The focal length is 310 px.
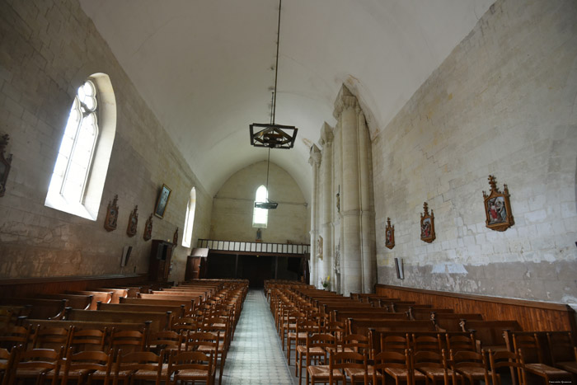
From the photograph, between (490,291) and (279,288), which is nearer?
(490,291)

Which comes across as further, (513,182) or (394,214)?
(394,214)

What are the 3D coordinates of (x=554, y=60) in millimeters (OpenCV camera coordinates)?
(4399, -2182, 5051)

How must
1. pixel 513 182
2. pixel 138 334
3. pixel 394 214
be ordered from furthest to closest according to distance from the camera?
pixel 394 214 → pixel 513 182 → pixel 138 334

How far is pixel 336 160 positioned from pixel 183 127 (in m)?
7.63

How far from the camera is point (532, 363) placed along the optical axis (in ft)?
13.1

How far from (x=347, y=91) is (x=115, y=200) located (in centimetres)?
990

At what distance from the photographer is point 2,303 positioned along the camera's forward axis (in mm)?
5008

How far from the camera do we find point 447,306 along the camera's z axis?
283 inches

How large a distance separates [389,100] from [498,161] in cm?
565

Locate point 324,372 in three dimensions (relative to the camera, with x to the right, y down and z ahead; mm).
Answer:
(410, 2052, 3486)

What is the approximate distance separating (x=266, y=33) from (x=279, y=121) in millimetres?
7800

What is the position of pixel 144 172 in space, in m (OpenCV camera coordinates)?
(-5.32, -0.73, 11.30)

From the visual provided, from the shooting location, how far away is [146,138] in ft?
36.6

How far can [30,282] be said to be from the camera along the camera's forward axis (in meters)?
5.94

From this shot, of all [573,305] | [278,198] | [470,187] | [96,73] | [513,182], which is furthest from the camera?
[278,198]

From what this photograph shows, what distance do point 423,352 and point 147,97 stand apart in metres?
11.1

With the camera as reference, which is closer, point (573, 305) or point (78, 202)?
point (573, 305)

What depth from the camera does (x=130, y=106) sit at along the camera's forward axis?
9727 mm

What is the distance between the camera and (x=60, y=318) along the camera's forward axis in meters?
4.37

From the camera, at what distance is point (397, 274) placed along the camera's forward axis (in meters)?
9.81

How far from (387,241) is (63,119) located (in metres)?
9.90

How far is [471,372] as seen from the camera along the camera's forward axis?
3.27 meters
